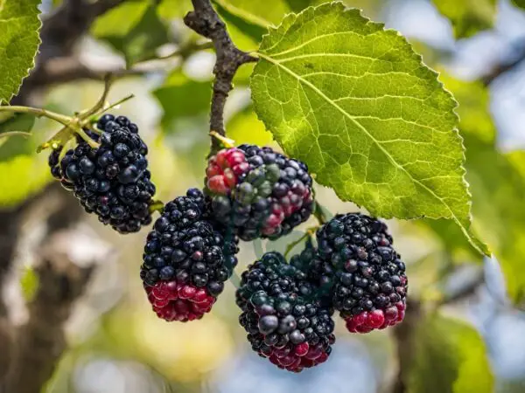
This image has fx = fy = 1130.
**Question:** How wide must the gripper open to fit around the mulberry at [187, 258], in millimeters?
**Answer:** 17mm

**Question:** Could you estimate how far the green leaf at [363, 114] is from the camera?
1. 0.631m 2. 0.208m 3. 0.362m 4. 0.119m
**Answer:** 2

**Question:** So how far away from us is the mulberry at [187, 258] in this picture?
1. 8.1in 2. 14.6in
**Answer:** 1

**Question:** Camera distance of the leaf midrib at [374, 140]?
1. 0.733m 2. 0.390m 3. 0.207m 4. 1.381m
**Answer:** 3

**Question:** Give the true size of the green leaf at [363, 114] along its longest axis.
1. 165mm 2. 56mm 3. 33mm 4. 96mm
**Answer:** 2

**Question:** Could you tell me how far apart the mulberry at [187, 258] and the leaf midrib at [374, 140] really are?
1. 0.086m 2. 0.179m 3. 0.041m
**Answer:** 3

